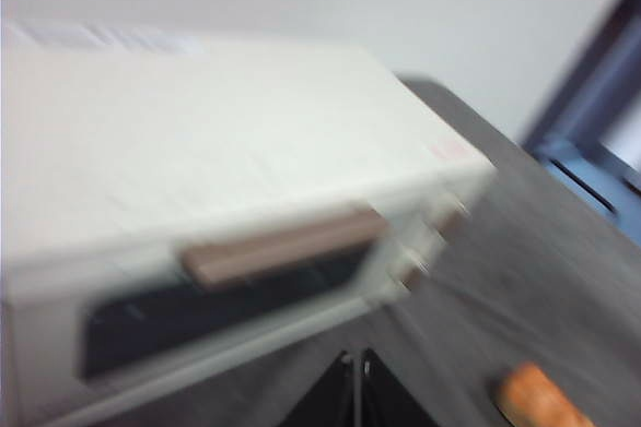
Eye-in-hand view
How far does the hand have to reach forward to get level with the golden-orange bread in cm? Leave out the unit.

27.5

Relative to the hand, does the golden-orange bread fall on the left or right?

right

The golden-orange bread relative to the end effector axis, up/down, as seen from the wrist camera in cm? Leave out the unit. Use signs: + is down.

24.4

